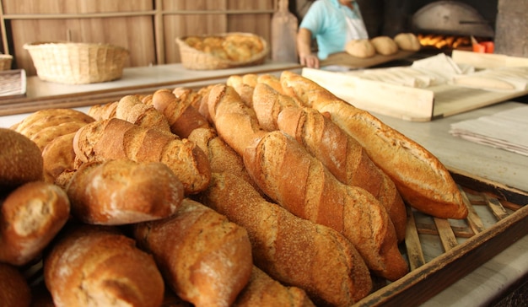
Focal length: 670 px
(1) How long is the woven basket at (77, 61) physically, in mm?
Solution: about 420 millimeters
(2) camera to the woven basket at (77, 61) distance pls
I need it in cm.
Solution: about 299.7 centimeters
